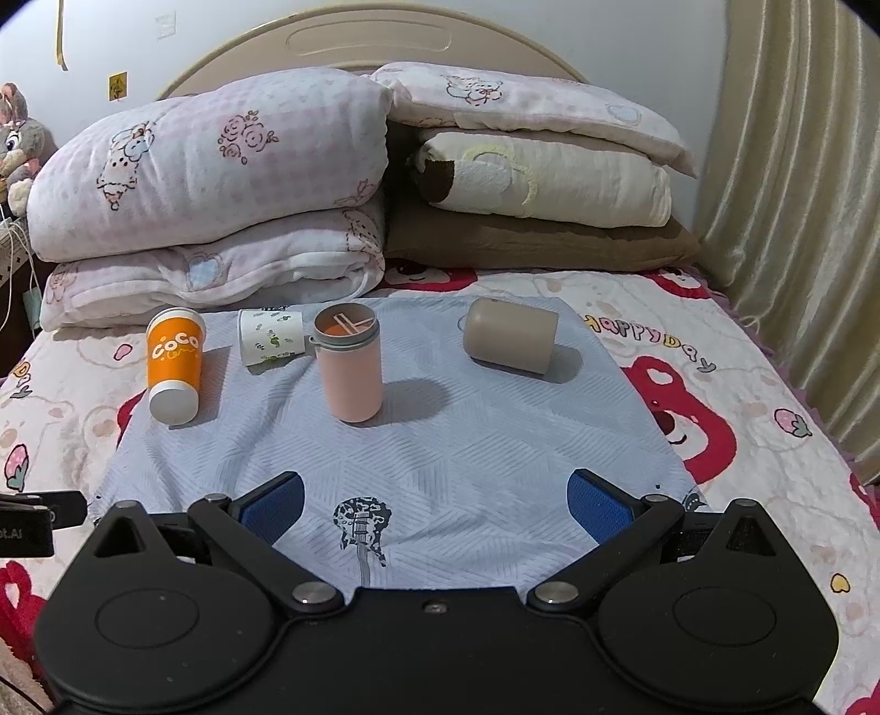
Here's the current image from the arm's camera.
If the taupe cup @ <511, 341> and the pink cup @ <353, 362> exchange spots in this image, where does the pink cup @ <353, 362> sit relative to the taupe cup @ <511, 341>, left or right?
right
Suppose the orange cup @ <174, 362> stays put and the pink cup @ <353, 362> gets nudged toward it. Seen from the camera, does the pink cup @ <353, 362> slide left or right?
left
Which horizontal direction in the camera image points from the small white patterned cup @ <271, 336> toward the taupe cup @ <511, 341>: left or right?
right
